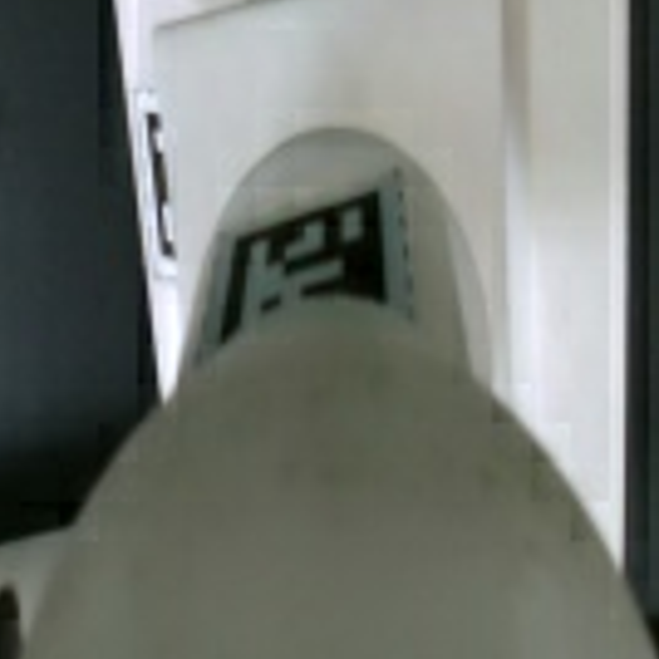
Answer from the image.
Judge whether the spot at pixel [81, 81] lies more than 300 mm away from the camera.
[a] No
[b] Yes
[a]
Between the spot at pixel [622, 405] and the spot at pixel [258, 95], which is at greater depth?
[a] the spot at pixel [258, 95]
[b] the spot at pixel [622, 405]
[b]
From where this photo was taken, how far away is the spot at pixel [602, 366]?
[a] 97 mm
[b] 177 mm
[b]
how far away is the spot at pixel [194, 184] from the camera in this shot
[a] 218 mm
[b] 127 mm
[b]
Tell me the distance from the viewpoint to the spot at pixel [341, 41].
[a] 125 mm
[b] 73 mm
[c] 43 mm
[a]
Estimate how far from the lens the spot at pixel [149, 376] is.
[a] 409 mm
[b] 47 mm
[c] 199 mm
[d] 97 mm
[c]
